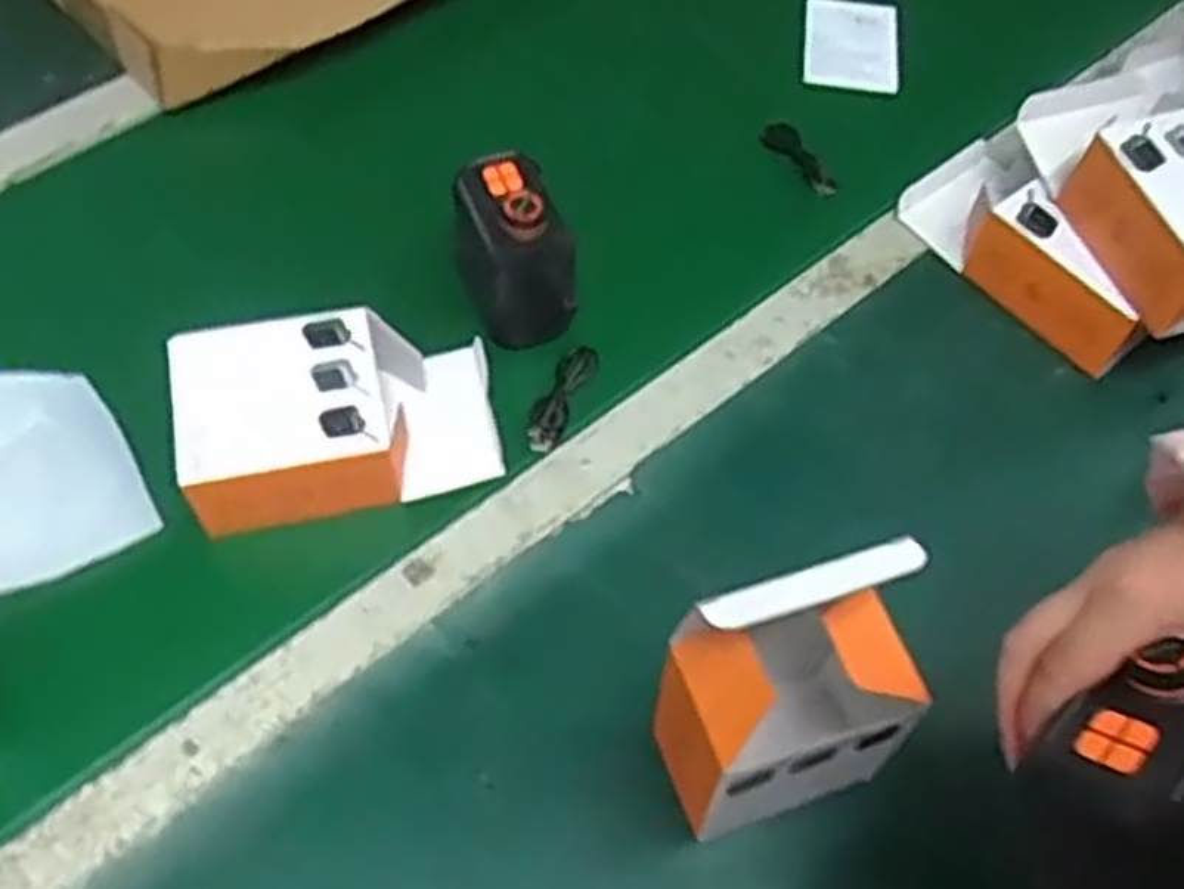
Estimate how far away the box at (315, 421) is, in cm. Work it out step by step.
Opposite edges: (172, 440), (489, 389)
Physical size: about 18.2 cm
Size in pixels = sqrt((489 - 172)^2 + (440 - 389)^2) = 321 px
Focal length: about 1150 px
Depth = focal length * physical size / size in pixels = 1150 * 18.2 / 321 = 65.2 cm
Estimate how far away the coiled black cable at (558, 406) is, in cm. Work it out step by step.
Opposite edges: (587, 345), (532, 452)
Physical size: about 7.4 cm
Size in pixels = sqrt((587 - 532)^2 + (452 - 345)^2) = 120 px
Depth = focal length * physical size / size in pixels = 1150 * 7.4 / 120 = 70.9 cm
